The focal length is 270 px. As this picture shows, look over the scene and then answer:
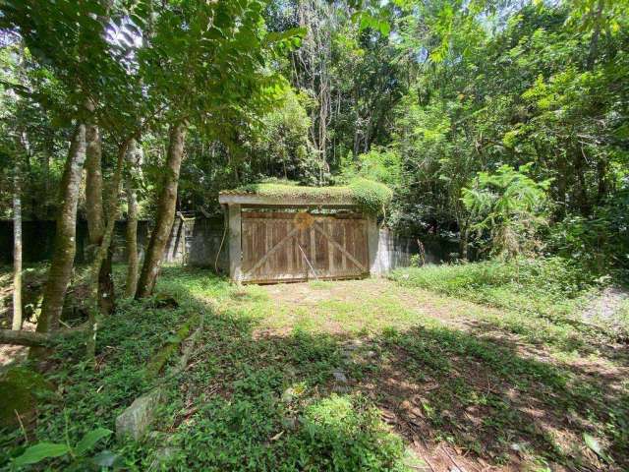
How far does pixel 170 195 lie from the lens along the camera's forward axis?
157 inches

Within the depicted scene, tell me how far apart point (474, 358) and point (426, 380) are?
82cm

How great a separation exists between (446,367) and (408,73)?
13367 millimetres

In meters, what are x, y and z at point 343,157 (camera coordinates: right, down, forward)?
(1.22, -3.28, 11.40)

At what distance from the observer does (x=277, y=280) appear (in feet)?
22.0

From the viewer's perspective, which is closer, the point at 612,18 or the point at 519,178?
the point at 612,18

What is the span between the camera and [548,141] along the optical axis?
22.2 feet

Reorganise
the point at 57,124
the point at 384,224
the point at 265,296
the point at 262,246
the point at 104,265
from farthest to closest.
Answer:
the point at 384,224 → the point at 262,246 → the point at 265,296 → the point at 104,265 → the point at 57,124

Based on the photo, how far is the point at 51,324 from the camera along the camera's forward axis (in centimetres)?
277

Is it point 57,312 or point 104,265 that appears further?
point 104,265

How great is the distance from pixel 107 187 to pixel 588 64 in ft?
37.1

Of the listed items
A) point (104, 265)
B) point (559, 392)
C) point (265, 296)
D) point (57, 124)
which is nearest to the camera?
point (57, 124)

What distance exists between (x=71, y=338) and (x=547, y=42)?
37.1ft

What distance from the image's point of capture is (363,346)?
10.0 ft

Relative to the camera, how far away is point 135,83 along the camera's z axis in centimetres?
192

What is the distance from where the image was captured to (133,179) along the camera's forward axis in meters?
2.58

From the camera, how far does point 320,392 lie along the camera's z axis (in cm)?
218

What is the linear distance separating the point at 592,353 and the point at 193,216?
33.0 feet

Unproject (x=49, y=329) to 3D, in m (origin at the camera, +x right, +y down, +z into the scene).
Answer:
(-2.67, 0.95, 2.74)

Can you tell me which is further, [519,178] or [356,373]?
[519,178]

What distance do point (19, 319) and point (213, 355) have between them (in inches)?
159

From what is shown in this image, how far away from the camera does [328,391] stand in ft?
7.21

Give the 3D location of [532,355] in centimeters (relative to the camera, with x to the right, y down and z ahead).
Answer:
(240, 132, 299)
